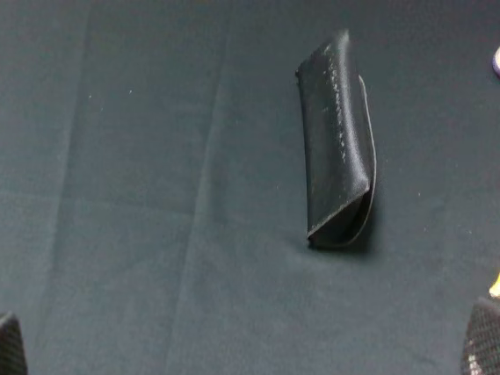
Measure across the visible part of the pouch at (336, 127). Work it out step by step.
Actual size ≈ 17.5 cm
Opposite edges: (330, 38), (344, 245)
Size in the image = √((344 − 330)² + (245 − 38)²) = 207 px
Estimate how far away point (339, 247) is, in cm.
42.5
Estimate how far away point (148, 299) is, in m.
0.386
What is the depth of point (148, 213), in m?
0.420
